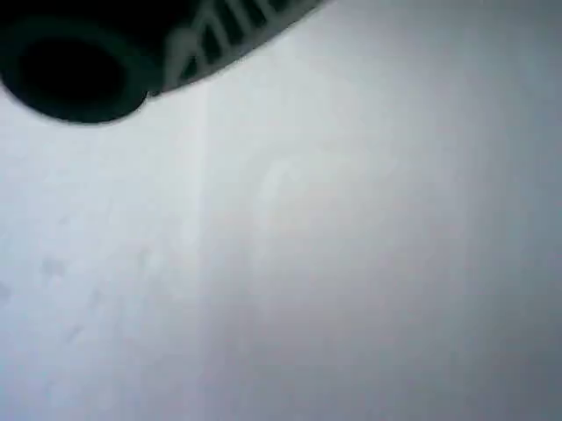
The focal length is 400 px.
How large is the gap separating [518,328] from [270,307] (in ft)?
0.509

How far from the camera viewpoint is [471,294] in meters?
0.245

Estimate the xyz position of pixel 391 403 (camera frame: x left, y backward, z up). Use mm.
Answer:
(-72, -249, -124)

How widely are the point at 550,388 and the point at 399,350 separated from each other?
10.4 cm

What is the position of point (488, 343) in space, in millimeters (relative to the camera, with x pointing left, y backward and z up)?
(-132, -249, -87)

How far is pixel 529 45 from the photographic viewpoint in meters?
0.234

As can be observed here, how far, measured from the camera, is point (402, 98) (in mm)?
233

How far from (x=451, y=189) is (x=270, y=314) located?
13.2cm

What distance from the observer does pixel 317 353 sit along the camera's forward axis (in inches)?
9.59

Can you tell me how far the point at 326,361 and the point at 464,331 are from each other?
3.46 inches

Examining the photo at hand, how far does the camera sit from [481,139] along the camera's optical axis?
23.7 cm

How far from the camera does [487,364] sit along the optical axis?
250mm

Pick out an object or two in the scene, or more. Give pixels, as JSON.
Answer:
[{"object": "black sleeve", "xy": [70, 74]}]

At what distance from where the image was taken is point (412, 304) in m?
0.244

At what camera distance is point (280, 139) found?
0.759 ft
